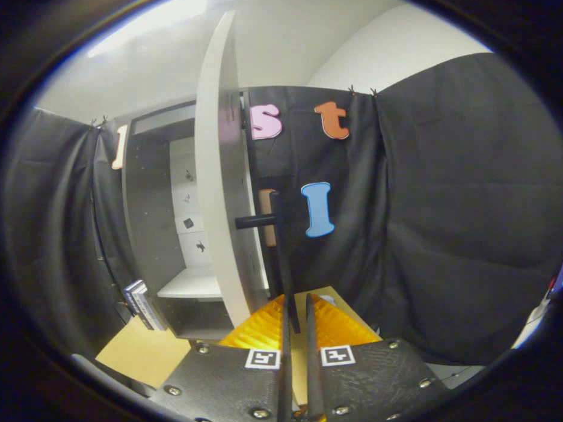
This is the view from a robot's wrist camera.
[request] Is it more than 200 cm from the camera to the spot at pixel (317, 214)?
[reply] Nope
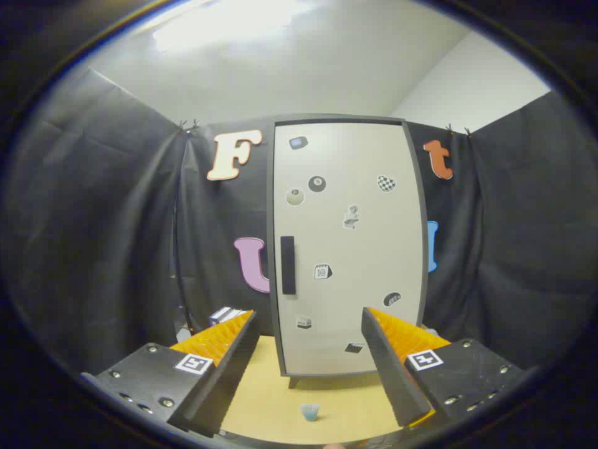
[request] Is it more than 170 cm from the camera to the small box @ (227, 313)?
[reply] Nope
